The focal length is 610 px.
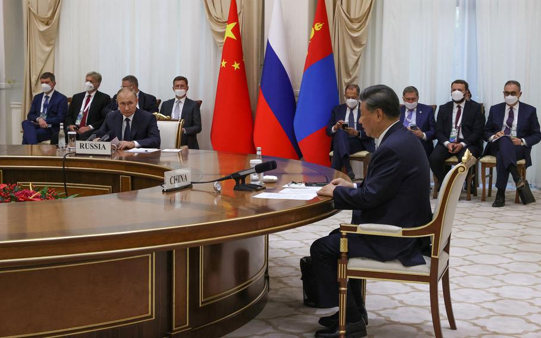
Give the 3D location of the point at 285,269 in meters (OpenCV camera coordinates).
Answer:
(0.10, 0.67, 4.10)

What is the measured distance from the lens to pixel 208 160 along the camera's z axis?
434 centimetres

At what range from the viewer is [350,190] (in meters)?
2.76

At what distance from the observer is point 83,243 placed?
6.51ft

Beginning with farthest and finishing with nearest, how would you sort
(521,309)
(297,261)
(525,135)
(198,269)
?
(525,135) > (297,261) > (521,309) > (198,269)

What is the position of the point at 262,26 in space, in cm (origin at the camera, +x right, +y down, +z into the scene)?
(-11, -194, 833)

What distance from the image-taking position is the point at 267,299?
343 cm

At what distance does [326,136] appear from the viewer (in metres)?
7.50

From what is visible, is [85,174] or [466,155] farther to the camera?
[85,174]

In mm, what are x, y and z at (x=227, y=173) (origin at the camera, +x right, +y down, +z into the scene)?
(-252, 26, 3621)

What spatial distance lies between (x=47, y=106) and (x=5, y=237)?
6.43m

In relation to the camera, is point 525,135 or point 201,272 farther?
point 525,135

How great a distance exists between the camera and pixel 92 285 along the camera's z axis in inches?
90.0

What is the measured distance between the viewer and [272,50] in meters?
7.59

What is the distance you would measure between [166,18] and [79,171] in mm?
4649

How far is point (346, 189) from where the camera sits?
276 cm

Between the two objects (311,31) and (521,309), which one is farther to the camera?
(311,31)

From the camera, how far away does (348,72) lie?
789 cm

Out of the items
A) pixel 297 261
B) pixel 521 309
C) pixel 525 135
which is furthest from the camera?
pixel 525 135

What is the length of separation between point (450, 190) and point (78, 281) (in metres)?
1.57

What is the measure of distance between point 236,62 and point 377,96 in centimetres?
517

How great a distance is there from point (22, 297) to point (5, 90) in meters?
7.45

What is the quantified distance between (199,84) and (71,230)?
6.63 meters
